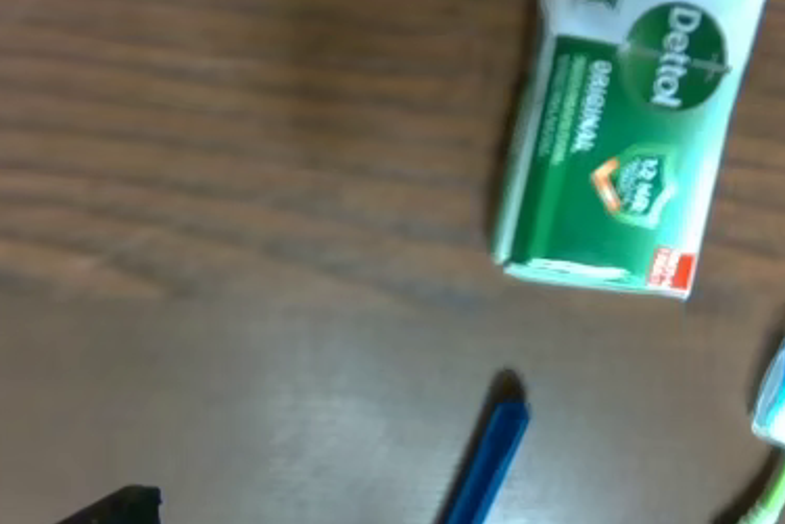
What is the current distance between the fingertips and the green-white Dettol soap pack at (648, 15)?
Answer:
approx. 13.2 centimetres
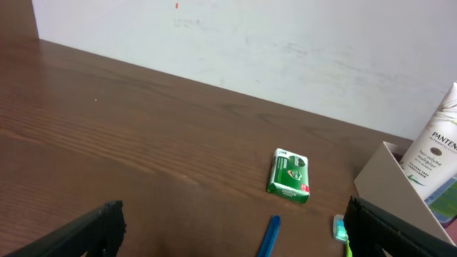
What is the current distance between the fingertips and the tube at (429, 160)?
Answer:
approx. 32.4 centimetres
